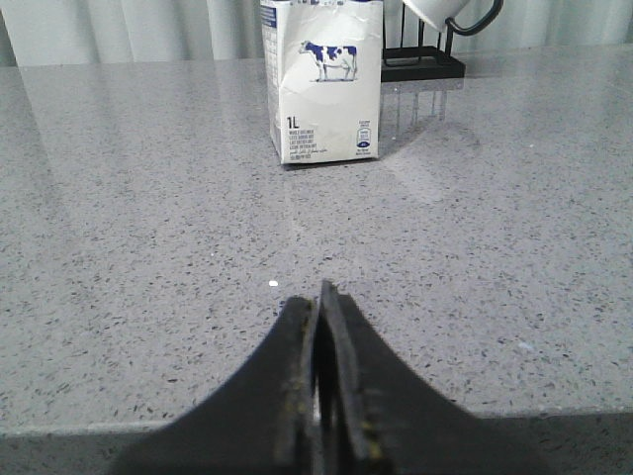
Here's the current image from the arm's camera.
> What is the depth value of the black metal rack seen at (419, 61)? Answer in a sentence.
The camera sees the black metal rack seen at (419, 61) at a depth of 65.4 cm.
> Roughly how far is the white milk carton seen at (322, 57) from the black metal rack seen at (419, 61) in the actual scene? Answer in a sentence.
distance from the white milk carton seen at (322, 57) to the black metal rack seen at (419, 61) is roughly 37.2 cm
